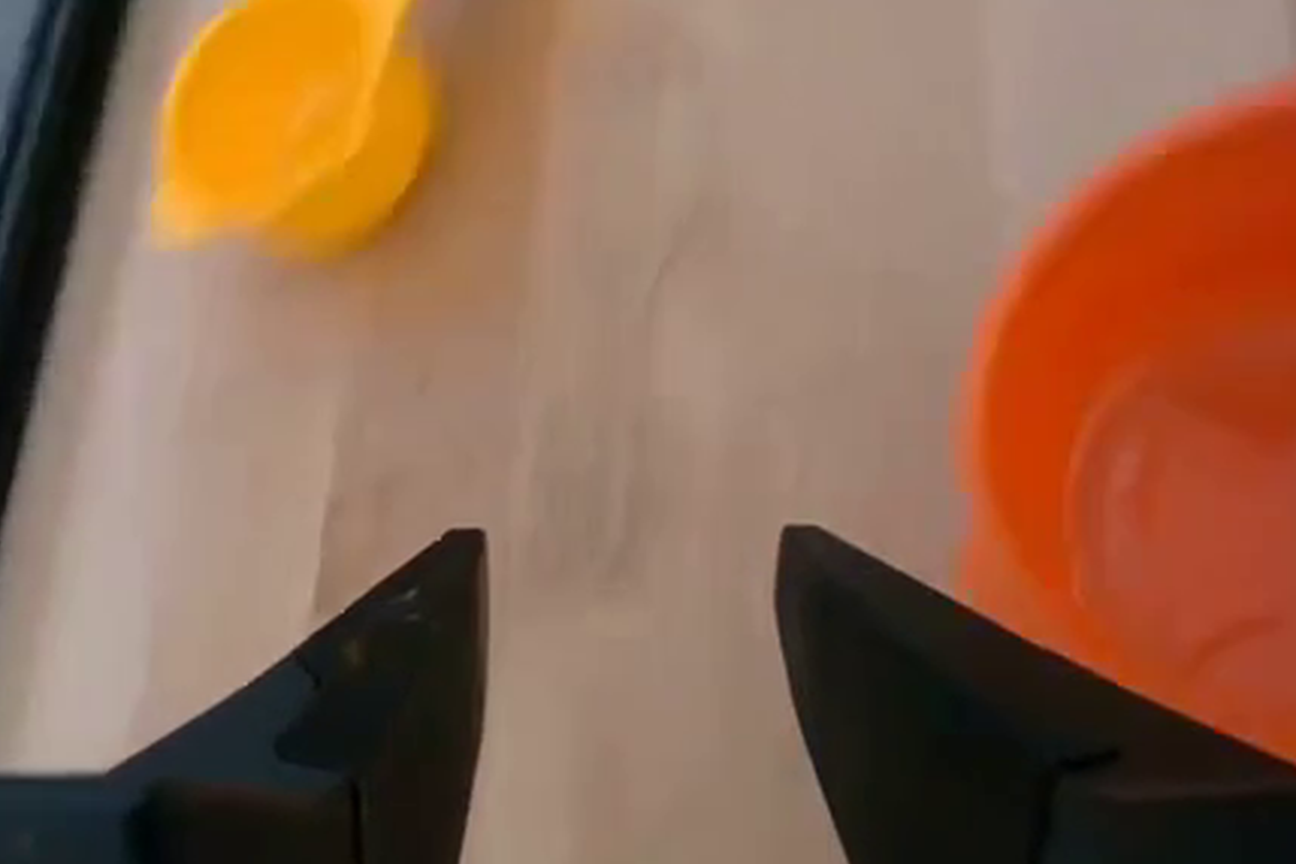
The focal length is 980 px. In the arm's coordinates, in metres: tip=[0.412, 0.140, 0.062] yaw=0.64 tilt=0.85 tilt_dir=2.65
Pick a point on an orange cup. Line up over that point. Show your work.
Orange cup: at (1264, 439)
Going straight down, the gripper lands at: (780, 669)
Error right in the image: about 0.076 m
Error up in the image: about 0.028 m
Image right, in the arm's axes = (cos(yaw), sin(yaw)) = (cos(0.64), sin(0.64)) = (0.802, 0.597)
Image up, in the arm's axes = (-sin(yaw), cos(yaw)) = (-0.597, 0.802)
Move = error right * image right + error up * image up = 0.076 * (0.802, 0.597) + 0.028 * (-0.597, 0.802) = (0.044, 0.068) m
New position = tip + move = (0.412, 0.140) + (0.044, 0.068) = (0.456, 0.208) m
Distance to move = sqrt(0.044^2 + 0.068^2) = 0.081 m
Lined up to begin with (within 0.02 m)? 0.081 >= 0.02, so no
